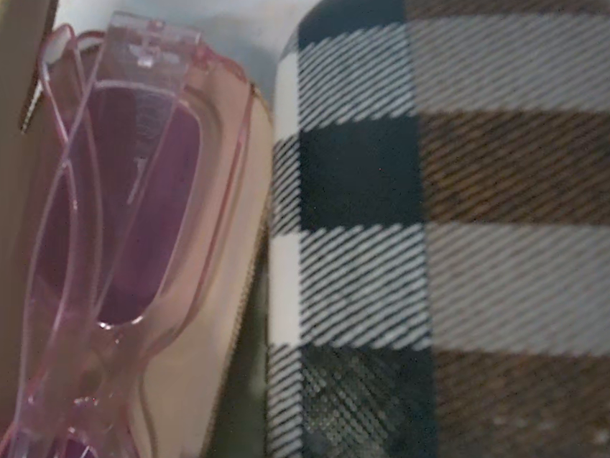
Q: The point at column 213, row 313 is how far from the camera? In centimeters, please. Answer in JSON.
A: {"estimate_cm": 10.1}
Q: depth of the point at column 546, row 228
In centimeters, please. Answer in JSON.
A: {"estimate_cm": 8.3}
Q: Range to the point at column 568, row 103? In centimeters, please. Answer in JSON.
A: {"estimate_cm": 8.9}
